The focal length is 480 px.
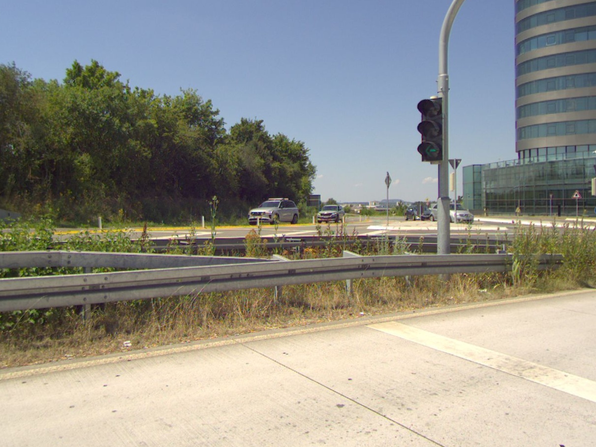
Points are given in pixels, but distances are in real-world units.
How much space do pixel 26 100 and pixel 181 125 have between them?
1269 centimetres

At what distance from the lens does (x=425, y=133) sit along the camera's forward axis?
9.18 m

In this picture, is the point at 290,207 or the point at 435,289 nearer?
the point at 435,289

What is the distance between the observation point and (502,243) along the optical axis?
11.5 meters

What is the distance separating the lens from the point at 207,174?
3953cm

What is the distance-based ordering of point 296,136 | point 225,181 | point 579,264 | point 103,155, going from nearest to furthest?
point 579,264 < point 103,155 < point 225,181 < point 296,136

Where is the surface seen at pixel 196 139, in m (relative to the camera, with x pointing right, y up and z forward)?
(-8.15, 6.43, 37.65)

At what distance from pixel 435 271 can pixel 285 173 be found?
2051 inches

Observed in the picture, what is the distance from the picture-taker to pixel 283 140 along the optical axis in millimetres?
63067

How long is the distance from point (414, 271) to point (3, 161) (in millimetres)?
22824

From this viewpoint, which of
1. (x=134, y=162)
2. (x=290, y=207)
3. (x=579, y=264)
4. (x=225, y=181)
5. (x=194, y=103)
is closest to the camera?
(x=579, y=264)

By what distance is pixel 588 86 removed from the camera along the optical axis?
268 feet

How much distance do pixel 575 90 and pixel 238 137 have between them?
58.6 meters

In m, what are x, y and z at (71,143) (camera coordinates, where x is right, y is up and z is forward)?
(-14.66, 4.98, 29.47)

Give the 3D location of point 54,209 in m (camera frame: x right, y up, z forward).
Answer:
(-12.74, 0.65, 23.93)

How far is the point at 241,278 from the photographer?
598 cm

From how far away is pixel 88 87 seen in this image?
28.8 metres

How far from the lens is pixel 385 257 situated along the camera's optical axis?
7.70 m

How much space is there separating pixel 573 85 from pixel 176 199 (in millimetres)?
72449

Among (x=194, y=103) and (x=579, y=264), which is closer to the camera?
(x=579, y=264)

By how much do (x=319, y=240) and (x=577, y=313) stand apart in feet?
12.1

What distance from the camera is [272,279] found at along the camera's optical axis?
6.36 m

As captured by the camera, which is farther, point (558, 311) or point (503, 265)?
point (503, 265)
